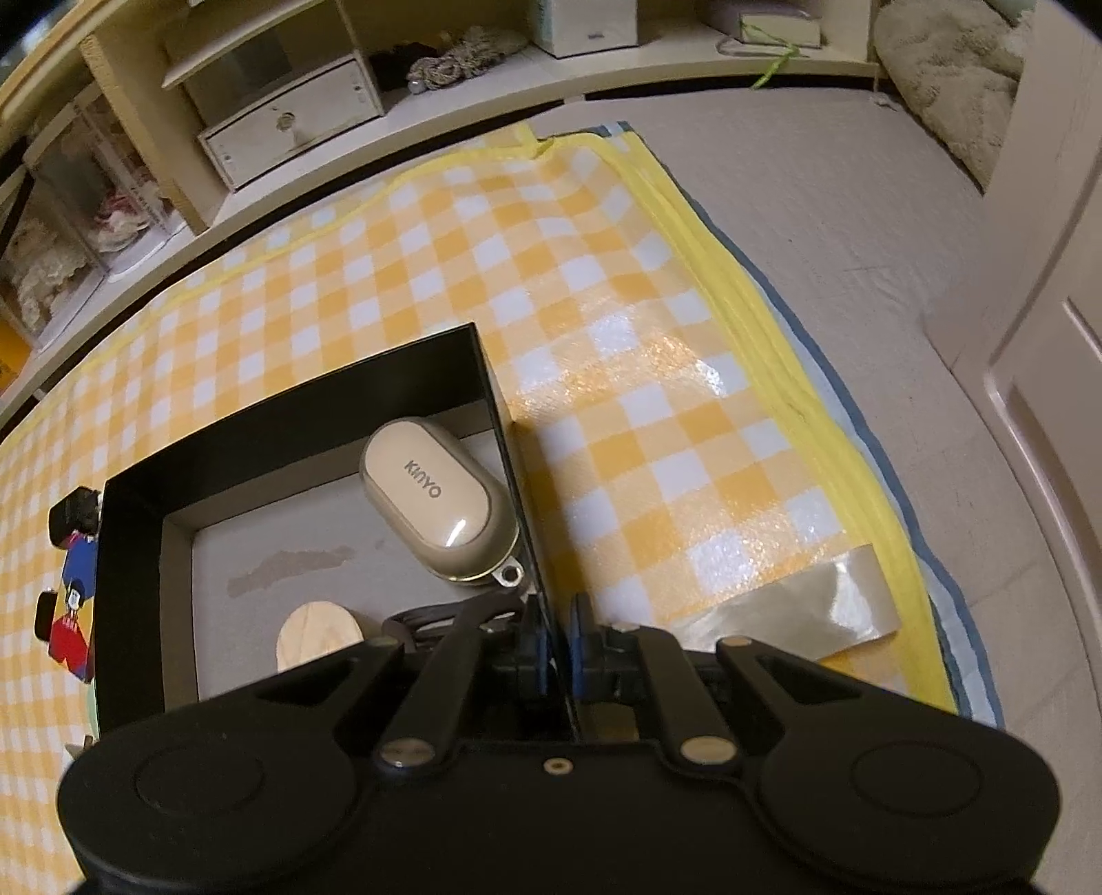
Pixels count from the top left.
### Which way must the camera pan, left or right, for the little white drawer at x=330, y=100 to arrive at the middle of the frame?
left

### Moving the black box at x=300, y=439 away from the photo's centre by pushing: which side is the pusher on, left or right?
right

